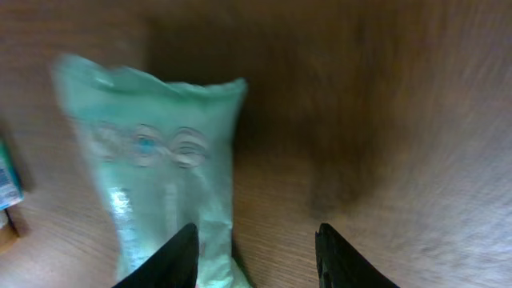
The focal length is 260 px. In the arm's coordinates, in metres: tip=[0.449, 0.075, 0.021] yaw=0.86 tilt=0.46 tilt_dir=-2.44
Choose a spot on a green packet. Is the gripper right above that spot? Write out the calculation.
Green packet: pixel (13, 186)
Where the gripper would land: (283, 197)
Gap right in the picture ≈ -0.269 m
Gap up in the picture ≈ -0.061 m, ignoring height (the point only appears above the landing spot because of the viewpoint)
Picture right, in the arm's axes = (cos(yaw), sin(yaw)) = (cos(0.86), sin(0.86)) = (0.652, 0.758)
Picture up, in the arm's axes = (-sin(yaw), cos(yaw)) = (-0.758, 0.652)
Move = gap right × picture right + gap up × picture up = -0.269 × (0.652, 0.758) + (-0.061) × (-0.758, 0.652) = (-0.129, -0.244) m
Goal = tip + move = (0.449, 0.075) + (-0.129, -0.244) = (0.320, -0.169) m
Length of the move = √((-0.129)² + (-0.244)²) = 0.276 m
Lined up (within 0.02 m)? 0.276 ≥ 0.02, so no
